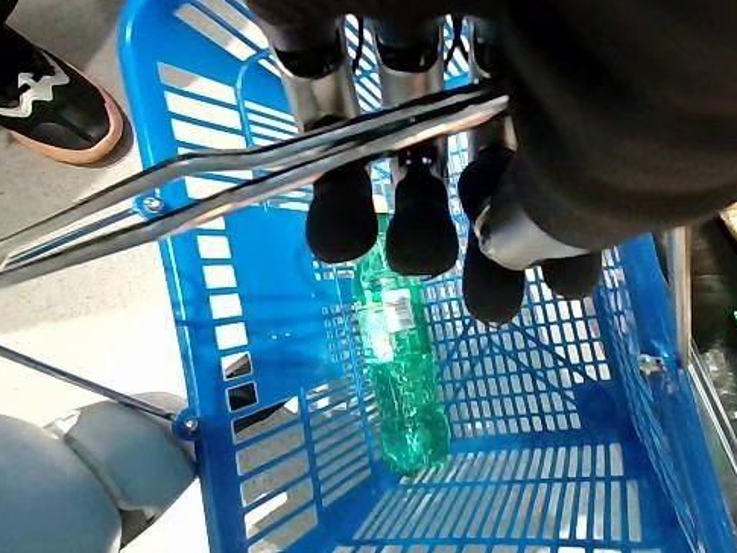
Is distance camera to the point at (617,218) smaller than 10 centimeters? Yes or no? Yes
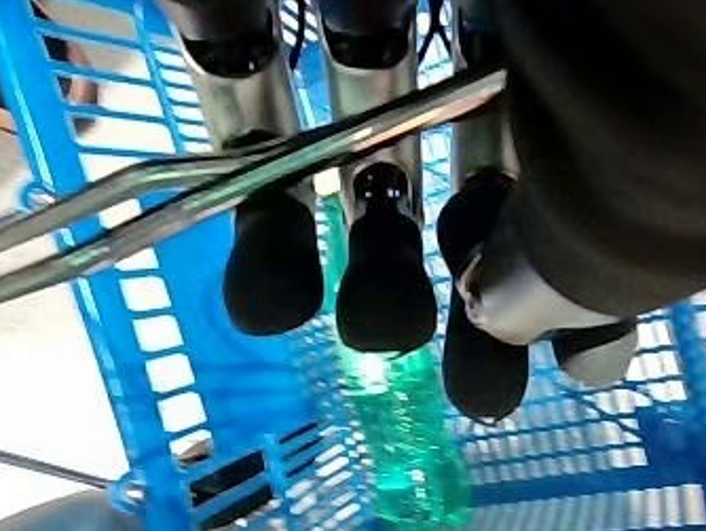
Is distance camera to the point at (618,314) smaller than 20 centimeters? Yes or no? Yes
